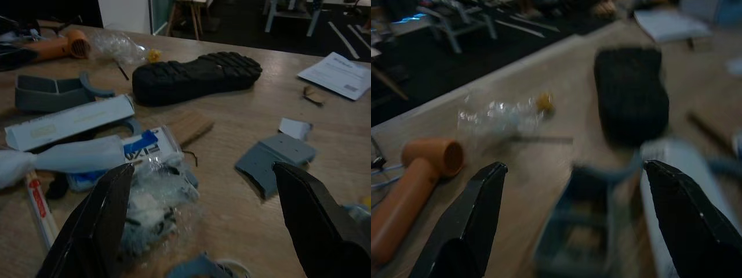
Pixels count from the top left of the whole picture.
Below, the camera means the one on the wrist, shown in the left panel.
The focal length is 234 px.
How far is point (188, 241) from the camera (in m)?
0.18
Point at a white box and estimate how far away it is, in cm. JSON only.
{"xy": [69, 122], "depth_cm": 25.5}
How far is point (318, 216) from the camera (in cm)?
7.1
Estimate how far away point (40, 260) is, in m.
0.16
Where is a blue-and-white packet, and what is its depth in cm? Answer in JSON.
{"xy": [137, 152], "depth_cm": 22.7}
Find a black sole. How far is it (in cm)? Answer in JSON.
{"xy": [195, 72], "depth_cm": 31.7}
